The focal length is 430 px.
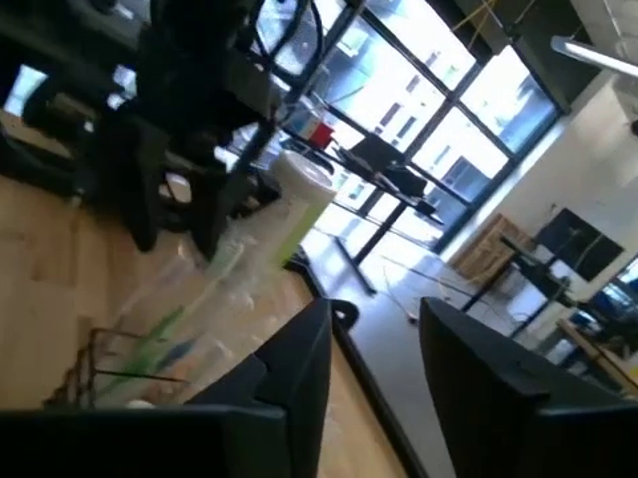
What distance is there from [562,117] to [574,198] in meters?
0.945

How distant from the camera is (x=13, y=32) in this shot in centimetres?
77.1

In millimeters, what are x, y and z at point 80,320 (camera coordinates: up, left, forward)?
(-84, 244, 451)

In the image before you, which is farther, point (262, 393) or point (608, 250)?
point (608, 250)

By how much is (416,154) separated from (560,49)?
1569 mm

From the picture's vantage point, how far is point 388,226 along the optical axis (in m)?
3.604

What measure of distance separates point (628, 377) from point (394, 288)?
1.796 meters

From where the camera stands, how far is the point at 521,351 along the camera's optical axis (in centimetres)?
7.2

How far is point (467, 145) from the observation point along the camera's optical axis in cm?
449.2

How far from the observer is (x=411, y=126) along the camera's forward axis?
4.198 metres

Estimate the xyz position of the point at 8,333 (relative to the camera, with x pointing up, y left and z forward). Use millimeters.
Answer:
(-84, 274, 392)

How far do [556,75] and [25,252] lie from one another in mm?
4869

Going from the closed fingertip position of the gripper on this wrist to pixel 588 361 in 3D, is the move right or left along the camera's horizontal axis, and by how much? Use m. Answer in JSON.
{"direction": "right", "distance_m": 1.807}

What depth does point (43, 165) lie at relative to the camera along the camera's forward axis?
583 millimetres

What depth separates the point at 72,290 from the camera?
47.6 centimetres

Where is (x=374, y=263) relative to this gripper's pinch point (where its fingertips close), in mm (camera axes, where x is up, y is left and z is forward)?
(-207, -496, 3845)

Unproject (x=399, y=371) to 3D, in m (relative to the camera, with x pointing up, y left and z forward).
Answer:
(-0.832, -0.509, 2.692)

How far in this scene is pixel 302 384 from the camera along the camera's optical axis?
6.6 centimetres

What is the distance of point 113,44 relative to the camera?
866mm

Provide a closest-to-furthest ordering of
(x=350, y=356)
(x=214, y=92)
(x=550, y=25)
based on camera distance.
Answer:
(x=214, y=92)
(x=350, y=356)
(x=550, y=25)

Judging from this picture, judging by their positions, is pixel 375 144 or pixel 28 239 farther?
pixel 375 144

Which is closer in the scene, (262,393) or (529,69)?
(262,393)

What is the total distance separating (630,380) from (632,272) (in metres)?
2.614

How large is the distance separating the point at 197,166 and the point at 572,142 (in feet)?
17.054

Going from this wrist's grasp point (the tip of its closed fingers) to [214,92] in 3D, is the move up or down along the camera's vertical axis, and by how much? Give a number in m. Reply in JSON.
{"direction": "up", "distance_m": 0.116}

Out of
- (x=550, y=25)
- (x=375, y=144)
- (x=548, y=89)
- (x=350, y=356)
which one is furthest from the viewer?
(x=548, y=89)

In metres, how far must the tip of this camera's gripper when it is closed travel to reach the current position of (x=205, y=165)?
0.253
